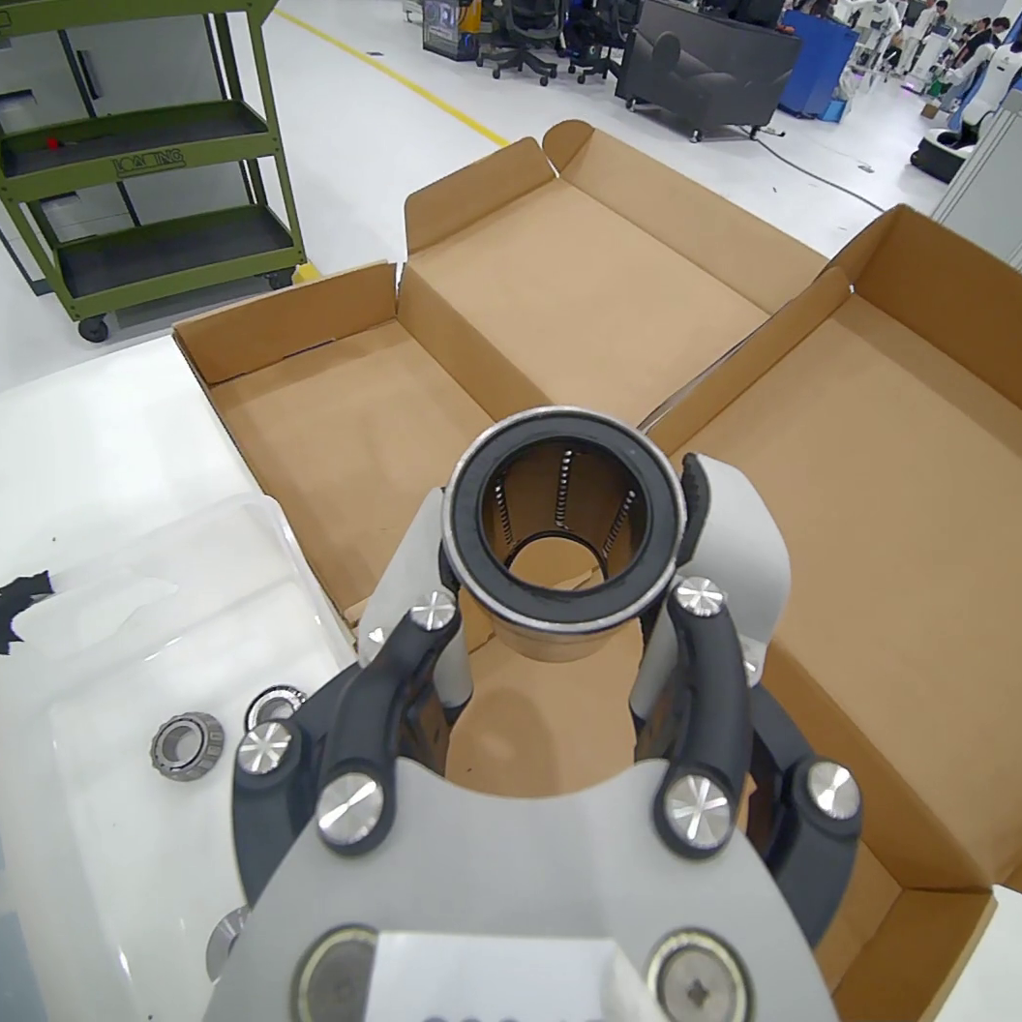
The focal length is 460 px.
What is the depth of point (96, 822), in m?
0.240
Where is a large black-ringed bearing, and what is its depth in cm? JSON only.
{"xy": [557, 612], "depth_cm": 9.1}
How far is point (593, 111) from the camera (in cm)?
269.8
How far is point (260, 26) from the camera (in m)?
0.960
